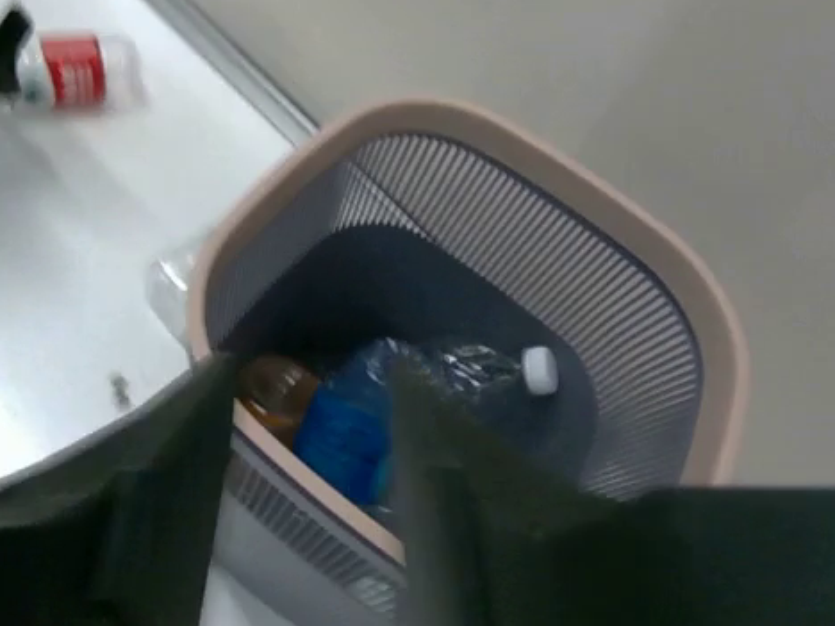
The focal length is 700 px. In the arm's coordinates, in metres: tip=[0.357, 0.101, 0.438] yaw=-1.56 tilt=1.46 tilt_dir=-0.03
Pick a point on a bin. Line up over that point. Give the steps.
Bin: pixel (421, 222)
Where the gripper would land: (168, 624)
Error right in the image ≈ 0.121 m
Error up in the image ≈ 0.221 m
Image right, in the arm's axes = (cos(yaw), sin(yaw)) = (cos(-1.56), sin(-1.56)) = (0.011, -1.000)
Image up, in the arm's axes = (-sin(yaw), cos(yaw)) = (1.000, 0.011)
Move = error right · image right + error up · image up = 0.121 · (0.011, -1.000) + 0.221 · (1.000, 0.011) = (0.222, -0.119) m
New position = tip + move = (0.357, 0.101) + (0.222, -0.119) = (0.579, -0.018) m
Distance to move = √(0.222² + (-0.119)²) = 0.252 m
Already lined up (within 0.02 m)? 0.252 ≥ 0.02, so no
